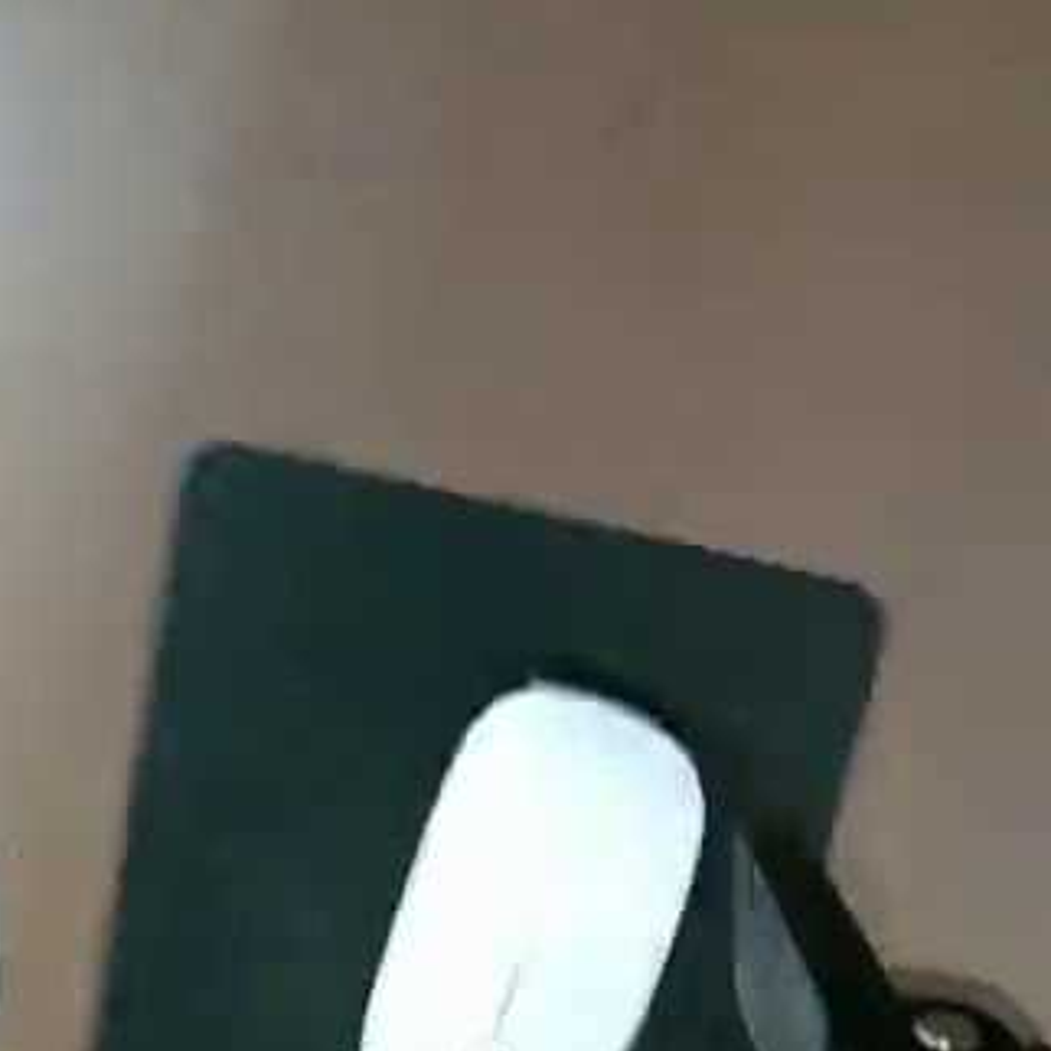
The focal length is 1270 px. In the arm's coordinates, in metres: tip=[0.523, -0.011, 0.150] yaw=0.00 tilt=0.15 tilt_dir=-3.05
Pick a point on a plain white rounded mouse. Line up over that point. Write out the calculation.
Plain white rounded mouse: at (533, 922)
Going straight down, the gripper lands at: (505, 547)
Gap right in the picture ≈ 0.010 m
Gap up in the picture ≈ -0.070 m
Picture right, in the arm's axes = (cos(yaw), sin(yaw)) = (cos(0.00), sin(0.00)) = (1.000, 0.000)
Picture up, in the arm's axes = (-sin(yaw), cos(yaw)) = (0.000, 1.000)
Move = gap right × picture right + gap up × picture up = 0.010 × (1.000, 0.000) + (-0.070) × (0.000, 1.000) = (0.010, -0.070) m
Goal = tip + move = (0.523, -0.011) + (0.010, -0.070) = (0.533, -0.081) m
Length of the move = √(0.010² + (-0.070)²) = 0.071 m
Already lined up (within 0.02 m)? 0.071 ≥ 0.02, so no
